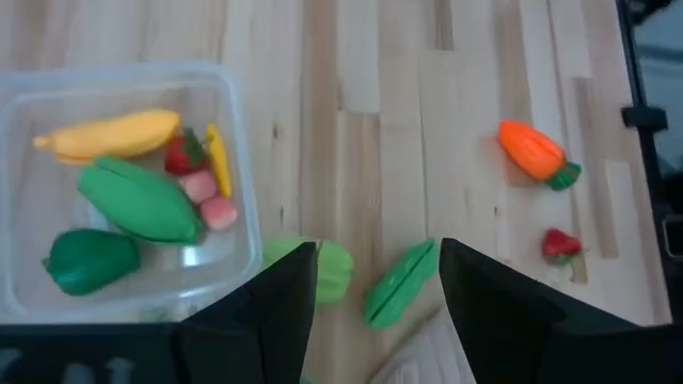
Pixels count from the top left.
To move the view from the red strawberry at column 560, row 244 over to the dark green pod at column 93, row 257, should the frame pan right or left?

Left

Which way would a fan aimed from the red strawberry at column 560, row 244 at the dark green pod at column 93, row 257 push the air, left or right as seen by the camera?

Left

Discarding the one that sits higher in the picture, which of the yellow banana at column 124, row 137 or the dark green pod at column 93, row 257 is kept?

The dark green pod

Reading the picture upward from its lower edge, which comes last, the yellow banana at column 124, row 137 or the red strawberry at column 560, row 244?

The yellow banana

